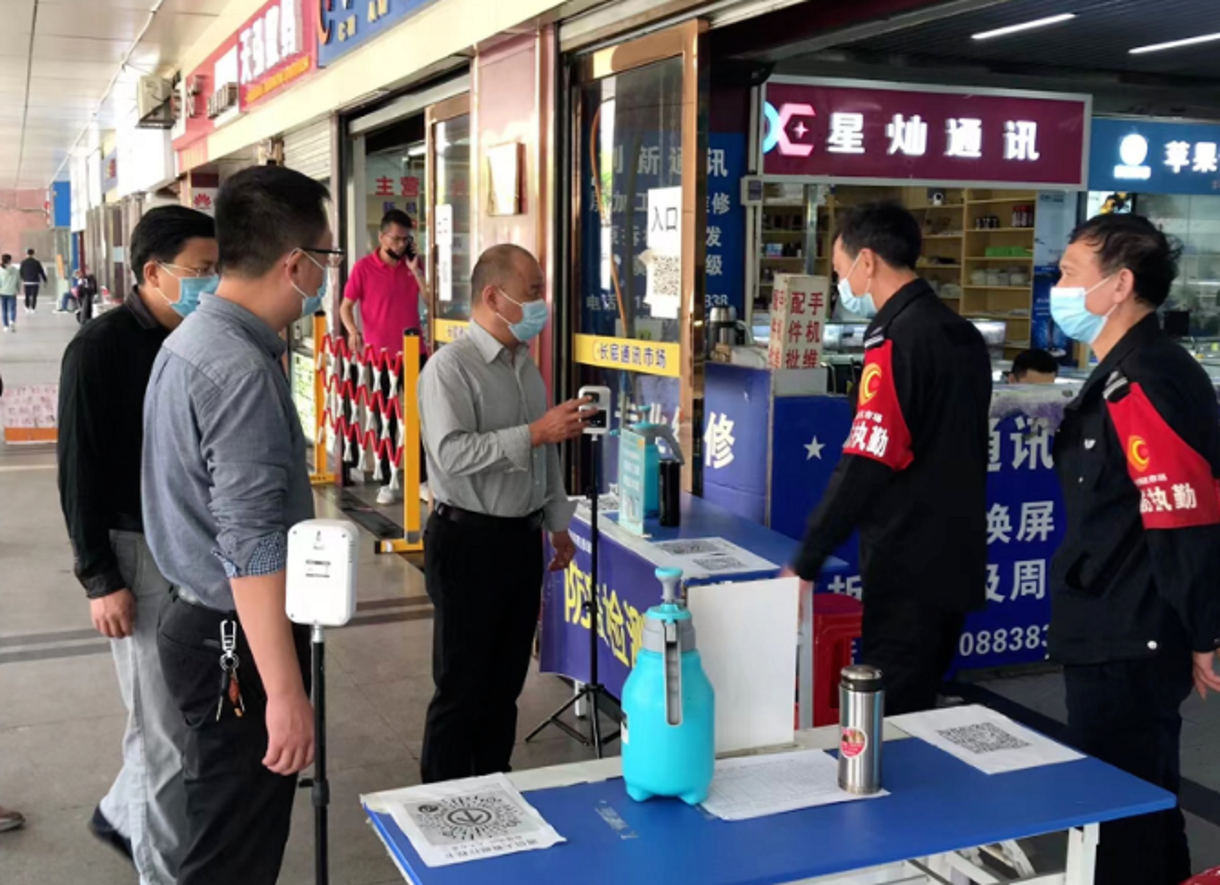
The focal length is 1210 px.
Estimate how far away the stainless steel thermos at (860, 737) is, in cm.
174.6
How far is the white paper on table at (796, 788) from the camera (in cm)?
177.6
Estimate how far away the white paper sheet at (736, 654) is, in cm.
184.1
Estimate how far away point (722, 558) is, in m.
3.124
